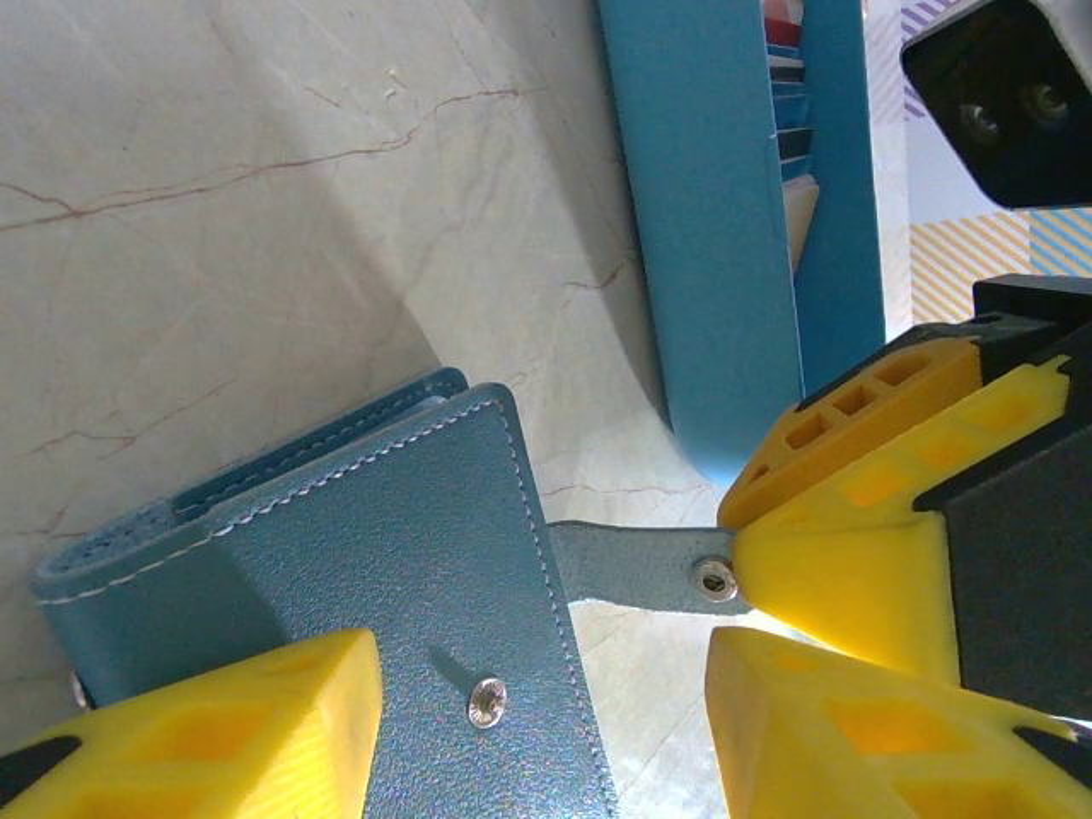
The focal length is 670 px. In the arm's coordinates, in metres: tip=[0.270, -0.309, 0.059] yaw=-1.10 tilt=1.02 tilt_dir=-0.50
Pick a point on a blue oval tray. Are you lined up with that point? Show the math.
Blue oval tray: at (717, 222)
Going straight down, the gripper lands at: (429, 638)
Offset right in the image ~ 0.081 m
Offset up in the image ~ 0.084 m
Image right, in the arm's axes = (cos(yaw), sin(yaw)) = (cos(-1.10), sin(-1.10)) = (0.454, -0.891)
Image up, in the arm's axes = (-sin(yaw), cos(yaw)) = (0.891, 0.454)
Move = offset right * image right + offset up * image up = 0.081 * (0.454, -0.891) + 0.084 * (0.891, 0.454) = (0.112, -0.034) m
New position = tip + move = (0.270, -0.309) + (0.112, -0.034) = (0.382, -0.343) m
Distance to move = sqrt(0.112**2 + (-0.034)**2) = 0.117 m
Lined up (within 0.02 m)? 0.117 >= 0.02, so no
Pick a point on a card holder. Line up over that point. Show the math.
Card holder: at (359, 580)
Going straight down, the gripper lands at: (429, 638)
Offset right in the image ~ -0.013 m
Offset up in the image ~ 0.011 m
Image right, in the arm's axes = (cos(yaw), sin(yaw)) = (cos(-1.10), sin(-1.10)) = (0.454, -0.891)
Image up, in the arm's axes = (-sin(yaw), cos(yaw)) = (0.891, 0.454)
Move = offset right * image right + offset up * image up = -0.013 * (0.454, -0.891) + 0.011 * (0.891, 0.454) = (0.004, 0.017) m
New position = tip + move = (0.270, -0.309) + (0.004, 0.017) = (0.274, -0.292) m
Distance to move = sqrt(0.004**2 + 0.017**2) = 0.017 m
Lined up already (within 0.02 m)? 0.017 < 0.02, so yes
